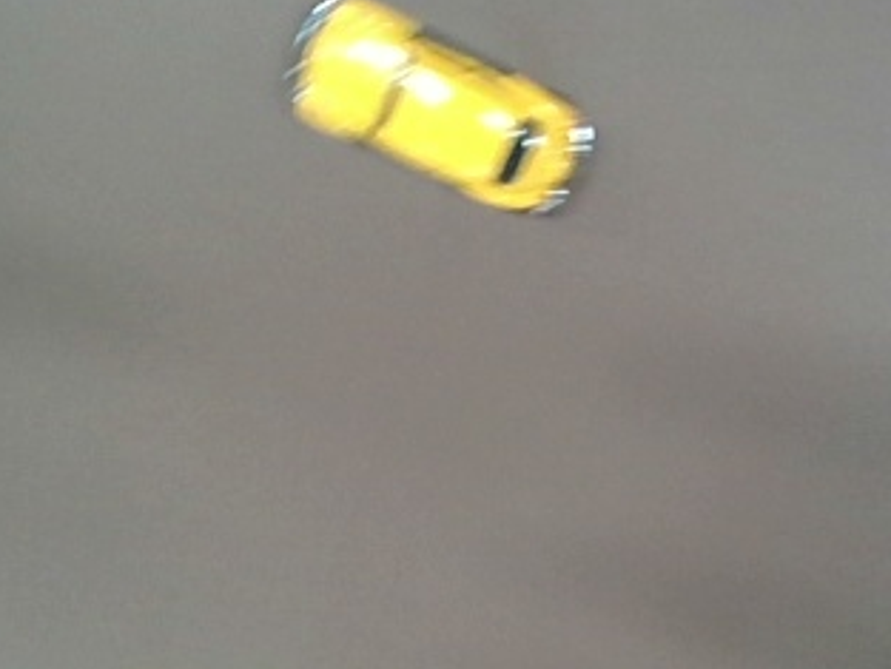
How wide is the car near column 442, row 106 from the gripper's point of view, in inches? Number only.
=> 1.9
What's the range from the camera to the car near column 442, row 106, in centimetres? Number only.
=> 39.5
